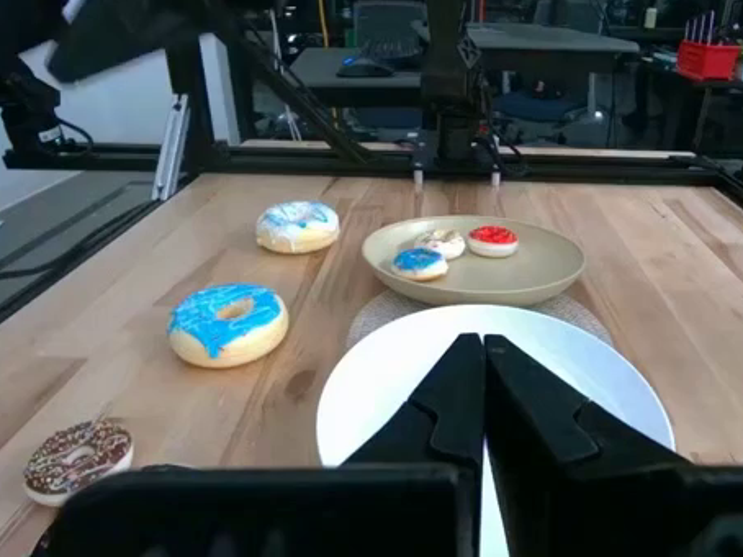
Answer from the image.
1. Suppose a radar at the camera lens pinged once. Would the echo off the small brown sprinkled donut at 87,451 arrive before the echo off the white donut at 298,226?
yes
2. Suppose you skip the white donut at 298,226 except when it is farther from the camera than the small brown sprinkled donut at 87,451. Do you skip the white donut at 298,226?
no
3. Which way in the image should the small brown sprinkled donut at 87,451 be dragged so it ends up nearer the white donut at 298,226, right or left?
right
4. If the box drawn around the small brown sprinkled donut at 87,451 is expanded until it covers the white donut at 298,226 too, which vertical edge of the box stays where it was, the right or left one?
left
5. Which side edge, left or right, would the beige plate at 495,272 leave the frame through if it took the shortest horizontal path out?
right
